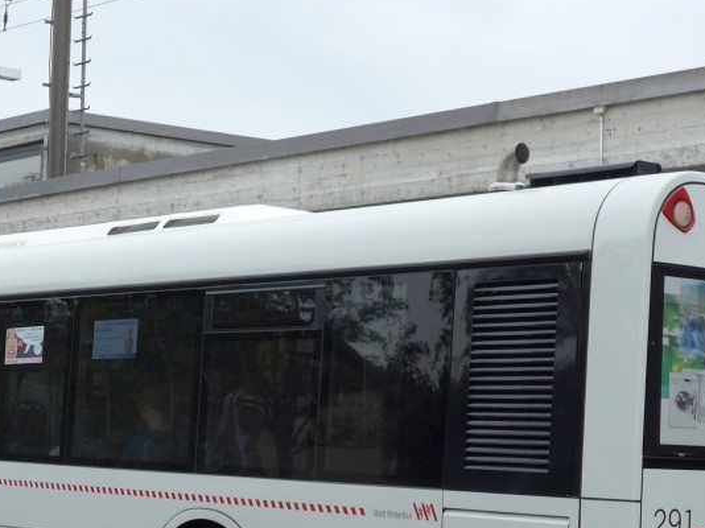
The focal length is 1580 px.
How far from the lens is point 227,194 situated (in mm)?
16812

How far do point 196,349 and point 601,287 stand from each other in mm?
3298

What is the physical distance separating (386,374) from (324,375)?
0.51 m

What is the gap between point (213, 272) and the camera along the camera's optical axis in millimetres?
10306

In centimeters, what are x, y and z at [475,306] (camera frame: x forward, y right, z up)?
(860, 67, -23)

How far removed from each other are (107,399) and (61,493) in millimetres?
835

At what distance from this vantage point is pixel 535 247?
8319 mm

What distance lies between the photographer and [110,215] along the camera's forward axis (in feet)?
61.2

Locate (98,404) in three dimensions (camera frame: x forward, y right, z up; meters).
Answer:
(11.03, -1.79, -0.99)

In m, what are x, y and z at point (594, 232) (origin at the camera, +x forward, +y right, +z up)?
(8.04, 1.22, 0.15)

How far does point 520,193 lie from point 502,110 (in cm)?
539

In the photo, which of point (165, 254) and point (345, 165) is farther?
point (345, 165)

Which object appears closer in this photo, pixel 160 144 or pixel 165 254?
pixel 165 254

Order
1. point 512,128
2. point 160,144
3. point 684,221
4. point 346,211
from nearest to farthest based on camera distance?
point 684,221
point 346,211
point 512,128
point 160,144

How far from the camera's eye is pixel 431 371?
344 inches

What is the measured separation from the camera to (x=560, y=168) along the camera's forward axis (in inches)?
532

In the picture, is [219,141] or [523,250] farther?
[219,141]

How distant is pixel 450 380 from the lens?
8.62 metres

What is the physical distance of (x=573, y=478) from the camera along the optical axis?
25.9ft

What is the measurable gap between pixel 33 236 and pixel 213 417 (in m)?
3.60

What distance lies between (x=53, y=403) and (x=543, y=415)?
460 cm

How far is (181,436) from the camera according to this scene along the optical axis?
1026cm

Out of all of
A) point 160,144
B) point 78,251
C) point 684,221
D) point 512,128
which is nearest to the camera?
point 684,221
